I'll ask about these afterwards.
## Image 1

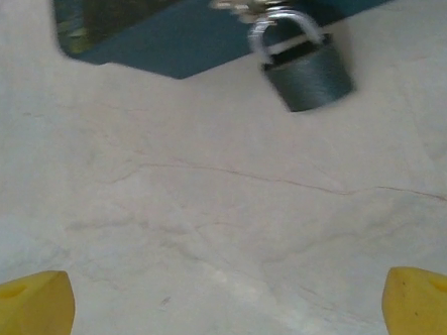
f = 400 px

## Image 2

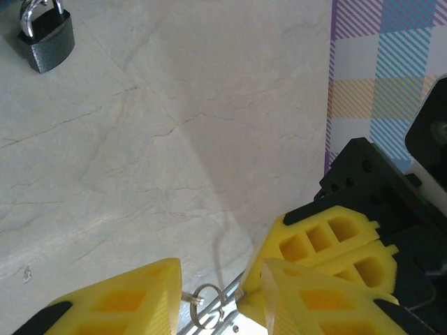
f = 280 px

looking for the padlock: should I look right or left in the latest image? Left
